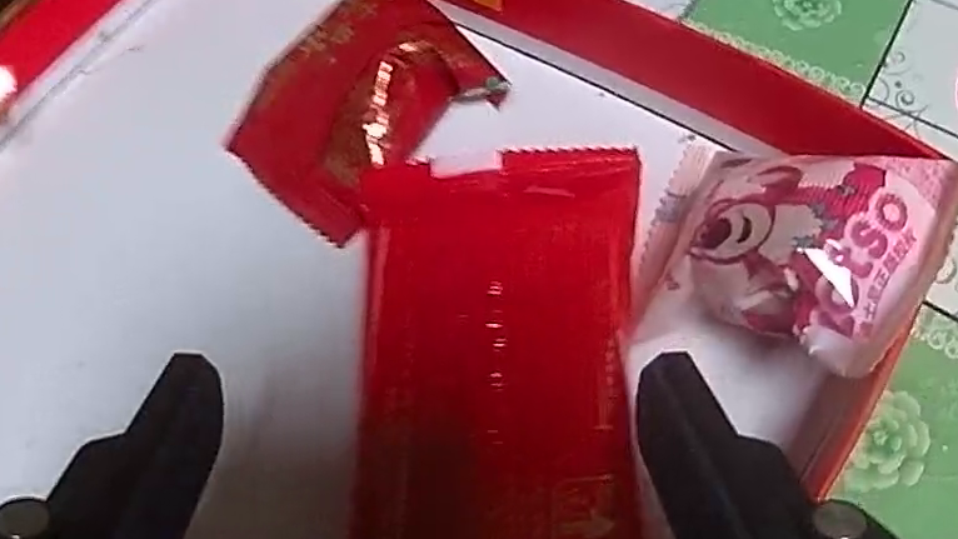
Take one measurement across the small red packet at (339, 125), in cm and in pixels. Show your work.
Actual size ≈ 6.3 cm
Opposite edges: (268, 192), (451, 21)
Size in the image = √((451 − 268)² + (192 − 21)²) = 250 px
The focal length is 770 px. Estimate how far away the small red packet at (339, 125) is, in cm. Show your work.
Depth = focal length × actual size ÷ size in the image = 770 × 6.3 ÷ 250 = 19.4 cm
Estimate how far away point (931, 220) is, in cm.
11.3
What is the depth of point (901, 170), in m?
0.12
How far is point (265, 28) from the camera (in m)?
0.24
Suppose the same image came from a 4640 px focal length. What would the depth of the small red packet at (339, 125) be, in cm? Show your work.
Depth = focal length × actual size ÷ size in the image = 4640 × 6.3 ÷ 250 = 116.9 cm
